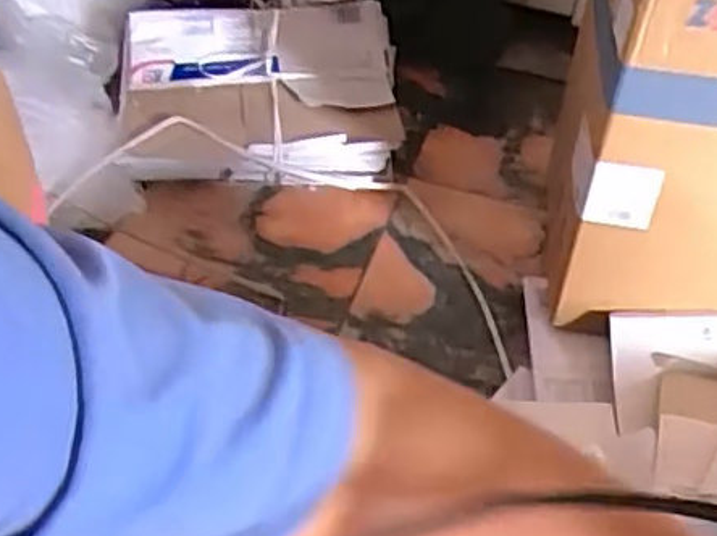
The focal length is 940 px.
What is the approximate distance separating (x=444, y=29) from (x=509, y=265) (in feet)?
1.532

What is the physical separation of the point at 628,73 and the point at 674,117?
76 mm

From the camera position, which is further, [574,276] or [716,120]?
[574,276]

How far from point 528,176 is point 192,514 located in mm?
1390

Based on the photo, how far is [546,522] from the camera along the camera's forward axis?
258 millimetres

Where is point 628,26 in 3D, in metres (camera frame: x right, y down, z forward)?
(0.304, -0.270, 1.067)

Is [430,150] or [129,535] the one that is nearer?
[129,535]

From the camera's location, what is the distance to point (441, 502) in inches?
10.54

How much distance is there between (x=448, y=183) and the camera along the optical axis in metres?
1.568

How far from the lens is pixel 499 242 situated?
1.483 meters

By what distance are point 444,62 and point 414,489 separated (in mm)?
1481

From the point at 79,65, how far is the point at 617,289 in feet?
2.849

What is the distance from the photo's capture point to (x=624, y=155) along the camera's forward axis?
112.1cm

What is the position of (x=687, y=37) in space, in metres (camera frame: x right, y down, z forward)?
(0.361, -0.252, 1.040)

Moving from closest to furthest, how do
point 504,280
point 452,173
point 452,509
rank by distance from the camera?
point 452,509, point 504,280, point 452,173

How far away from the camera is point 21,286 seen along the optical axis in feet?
0.762

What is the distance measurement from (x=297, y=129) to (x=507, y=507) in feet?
4.067

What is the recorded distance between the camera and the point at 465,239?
4.874 feet

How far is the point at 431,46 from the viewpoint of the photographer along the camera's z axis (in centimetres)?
167.0

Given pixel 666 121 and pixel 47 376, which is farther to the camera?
pixel 666 121

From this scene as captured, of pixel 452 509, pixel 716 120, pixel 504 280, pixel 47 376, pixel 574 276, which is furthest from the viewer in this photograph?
pixel 504 280

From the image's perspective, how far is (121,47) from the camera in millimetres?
1583

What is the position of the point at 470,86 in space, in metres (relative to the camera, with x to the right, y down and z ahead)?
(0.203, -0.327, 1.716)
